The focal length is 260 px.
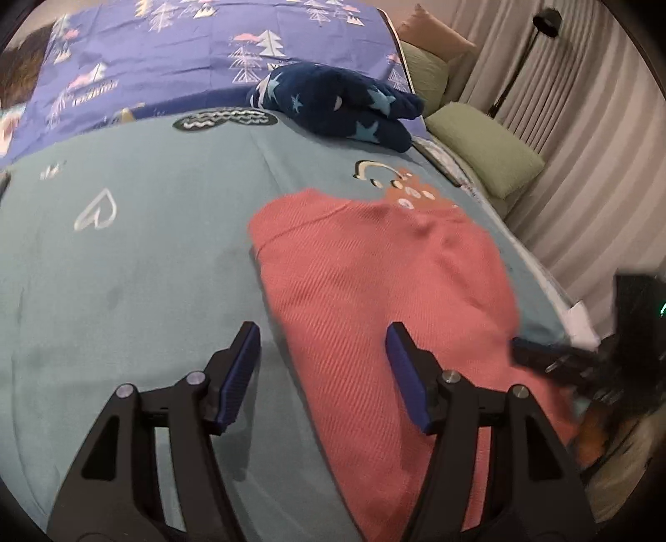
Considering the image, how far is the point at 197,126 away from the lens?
0.845ft

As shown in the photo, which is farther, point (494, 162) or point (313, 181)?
point (494, 162)

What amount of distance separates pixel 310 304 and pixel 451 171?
59.8 cm

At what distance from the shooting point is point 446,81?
3.198 feet

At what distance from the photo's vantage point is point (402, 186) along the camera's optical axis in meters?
0.270

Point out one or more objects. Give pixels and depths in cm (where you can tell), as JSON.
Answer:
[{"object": "pale pleated curtain", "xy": [583, 138]}, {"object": "teal printed bedspread", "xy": [137, 267], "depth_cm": 12.4}]

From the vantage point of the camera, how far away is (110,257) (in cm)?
12.1

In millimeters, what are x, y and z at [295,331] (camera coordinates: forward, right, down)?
(109, -11, 30)

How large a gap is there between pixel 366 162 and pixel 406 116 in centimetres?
12.9

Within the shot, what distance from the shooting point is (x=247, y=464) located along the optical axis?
81mm

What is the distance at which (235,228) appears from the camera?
0.536ft

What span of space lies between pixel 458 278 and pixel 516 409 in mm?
114

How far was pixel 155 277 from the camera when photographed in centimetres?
12.4

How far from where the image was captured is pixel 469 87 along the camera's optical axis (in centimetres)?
94.7

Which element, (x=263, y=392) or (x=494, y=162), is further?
(x=494, y=162)

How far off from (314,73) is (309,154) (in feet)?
0.394

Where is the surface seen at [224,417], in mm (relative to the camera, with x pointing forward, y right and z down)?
(62, -29, 46)
